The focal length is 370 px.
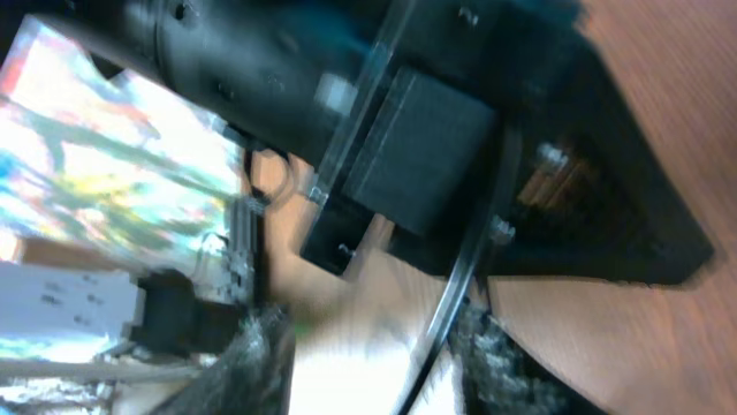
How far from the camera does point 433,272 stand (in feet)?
0.323

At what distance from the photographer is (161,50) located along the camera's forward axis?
92mm

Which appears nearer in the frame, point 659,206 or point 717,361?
point 659,206

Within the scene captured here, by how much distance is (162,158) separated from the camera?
101.7cm

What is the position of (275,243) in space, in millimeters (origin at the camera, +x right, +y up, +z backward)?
(-124, -53, -519)

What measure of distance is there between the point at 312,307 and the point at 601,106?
40.8 cm

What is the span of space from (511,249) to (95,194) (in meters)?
1.308

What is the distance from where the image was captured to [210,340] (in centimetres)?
41.9

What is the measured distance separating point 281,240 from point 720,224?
1.461ft

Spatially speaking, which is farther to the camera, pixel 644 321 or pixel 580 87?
pixel 644 321

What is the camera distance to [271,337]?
0.253 ft

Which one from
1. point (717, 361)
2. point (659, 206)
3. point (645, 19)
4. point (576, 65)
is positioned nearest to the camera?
point (576, 65)

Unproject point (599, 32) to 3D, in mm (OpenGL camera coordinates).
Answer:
(222, 164, -350)

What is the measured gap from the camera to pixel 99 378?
1.062ft

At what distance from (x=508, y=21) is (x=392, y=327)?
0.346 meters

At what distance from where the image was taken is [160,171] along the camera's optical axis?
1.060 metres

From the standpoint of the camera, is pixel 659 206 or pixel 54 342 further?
pixel 54 342

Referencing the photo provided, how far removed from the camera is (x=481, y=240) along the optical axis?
0.092m

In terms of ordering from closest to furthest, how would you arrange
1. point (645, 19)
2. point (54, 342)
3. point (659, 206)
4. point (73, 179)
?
1. point (659, 206)
2. point (54, 342)
3. point (645, 19)
4. point (73, 179)

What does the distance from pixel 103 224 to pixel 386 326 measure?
1.230 metres

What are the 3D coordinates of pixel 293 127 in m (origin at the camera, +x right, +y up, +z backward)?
(-0.018, 0.019, -0.093)

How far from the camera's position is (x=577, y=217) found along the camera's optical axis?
10.2 cm

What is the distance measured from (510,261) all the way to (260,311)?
1.407 feet
